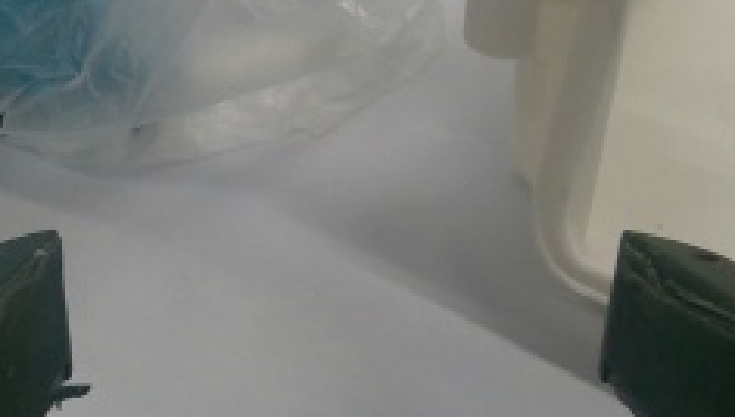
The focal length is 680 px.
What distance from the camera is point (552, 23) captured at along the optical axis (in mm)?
135

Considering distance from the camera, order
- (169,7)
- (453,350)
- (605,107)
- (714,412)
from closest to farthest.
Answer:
1. (714,412)
2. (605,107)
3. (453,350)
4. (169,7)

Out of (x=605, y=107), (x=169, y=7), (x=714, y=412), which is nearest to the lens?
(x=714, y=412)

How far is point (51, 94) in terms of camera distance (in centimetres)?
20.2

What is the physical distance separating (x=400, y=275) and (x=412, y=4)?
0.113 meters

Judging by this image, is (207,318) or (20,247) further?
(207,318)

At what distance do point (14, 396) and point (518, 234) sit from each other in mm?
146

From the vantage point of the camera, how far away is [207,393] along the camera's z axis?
0.159 metres

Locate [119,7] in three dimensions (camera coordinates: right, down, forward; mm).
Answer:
(-75, -61, 199)

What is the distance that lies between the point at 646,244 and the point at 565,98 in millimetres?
50

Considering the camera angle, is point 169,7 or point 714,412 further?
point 169,7

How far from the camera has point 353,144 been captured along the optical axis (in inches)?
8.65

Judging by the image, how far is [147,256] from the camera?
0.617ft

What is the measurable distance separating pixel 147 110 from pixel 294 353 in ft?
0.319

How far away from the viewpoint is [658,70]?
0.779 feet

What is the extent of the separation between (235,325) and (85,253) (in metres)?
0.053

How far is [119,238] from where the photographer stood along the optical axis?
193 mm

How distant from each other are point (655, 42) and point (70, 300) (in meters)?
0.210

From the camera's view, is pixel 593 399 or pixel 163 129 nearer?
pixel 593 399

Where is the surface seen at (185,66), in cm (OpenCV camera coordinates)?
(-5.8, -4.5, 21.2)

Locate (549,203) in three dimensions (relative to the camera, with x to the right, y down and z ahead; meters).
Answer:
(0.037, -0.001, 0.146)

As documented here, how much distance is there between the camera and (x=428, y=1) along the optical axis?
0.255m

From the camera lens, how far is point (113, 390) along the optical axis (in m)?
0.159
